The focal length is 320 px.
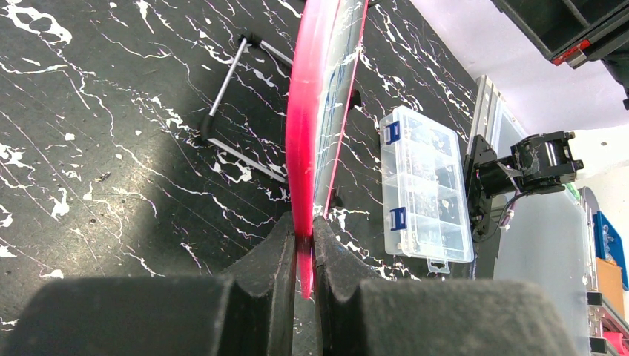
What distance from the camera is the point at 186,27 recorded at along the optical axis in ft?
1.070

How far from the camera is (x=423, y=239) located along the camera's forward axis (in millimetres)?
391

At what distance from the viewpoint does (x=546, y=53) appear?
0.203 m

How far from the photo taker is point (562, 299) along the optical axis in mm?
671

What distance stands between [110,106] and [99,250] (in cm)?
11.8

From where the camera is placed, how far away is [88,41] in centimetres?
26.9

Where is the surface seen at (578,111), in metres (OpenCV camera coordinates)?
(0.605, -0.156, 0.710)

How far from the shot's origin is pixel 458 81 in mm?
654

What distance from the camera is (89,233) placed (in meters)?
0.236

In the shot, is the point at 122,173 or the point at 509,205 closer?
the point at 122,173

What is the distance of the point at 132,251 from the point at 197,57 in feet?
0.648

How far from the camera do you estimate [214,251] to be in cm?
28.5

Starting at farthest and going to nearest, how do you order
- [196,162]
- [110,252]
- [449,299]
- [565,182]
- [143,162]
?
1. [565,182]
2. [196,162]
3. [143,162]
4. [110,252]
5. [449,299]

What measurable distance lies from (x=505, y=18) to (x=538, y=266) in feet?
1.646

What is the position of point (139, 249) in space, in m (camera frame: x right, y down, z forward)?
(-0.134, 0.054, 0.251)

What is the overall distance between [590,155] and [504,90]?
0.351m

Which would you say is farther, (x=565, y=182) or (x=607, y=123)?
(x=607, y=123)

